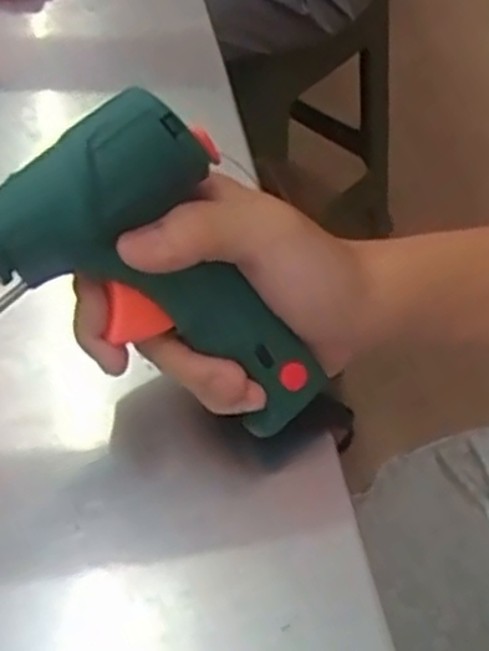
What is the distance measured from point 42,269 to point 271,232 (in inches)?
3.43

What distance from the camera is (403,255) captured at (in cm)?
36.7

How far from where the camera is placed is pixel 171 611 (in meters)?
0.327

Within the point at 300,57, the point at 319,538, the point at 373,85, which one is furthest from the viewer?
the point at 373,85

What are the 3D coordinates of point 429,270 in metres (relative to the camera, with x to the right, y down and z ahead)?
(0.081, -0.024, 0.370)

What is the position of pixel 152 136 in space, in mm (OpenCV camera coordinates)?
(-33, -68, 312)

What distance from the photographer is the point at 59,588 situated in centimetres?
32.9

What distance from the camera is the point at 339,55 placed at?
109.6 cm

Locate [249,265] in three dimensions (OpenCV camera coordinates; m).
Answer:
(0.002, -0.023, 0.334)

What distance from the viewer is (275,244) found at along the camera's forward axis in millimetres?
333

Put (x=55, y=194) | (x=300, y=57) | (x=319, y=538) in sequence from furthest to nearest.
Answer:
(x=300, y=57) → (x=319, y=538) → (x=55, y=194)

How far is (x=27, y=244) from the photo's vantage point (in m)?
0.307

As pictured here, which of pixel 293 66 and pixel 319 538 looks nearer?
pixel 319 538

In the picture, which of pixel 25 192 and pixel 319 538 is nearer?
pixel 25 192

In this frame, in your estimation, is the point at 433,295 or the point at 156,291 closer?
the point at 156,291

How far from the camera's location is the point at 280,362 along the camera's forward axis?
355 millimetres

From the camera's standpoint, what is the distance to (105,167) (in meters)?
0.311

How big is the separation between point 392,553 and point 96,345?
0.196 meters

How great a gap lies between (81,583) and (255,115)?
0.812 metres

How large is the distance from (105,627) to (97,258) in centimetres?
14.0

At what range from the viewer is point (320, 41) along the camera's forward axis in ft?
3.433

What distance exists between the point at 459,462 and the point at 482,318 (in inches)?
5.72

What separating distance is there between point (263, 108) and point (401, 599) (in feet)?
2.478
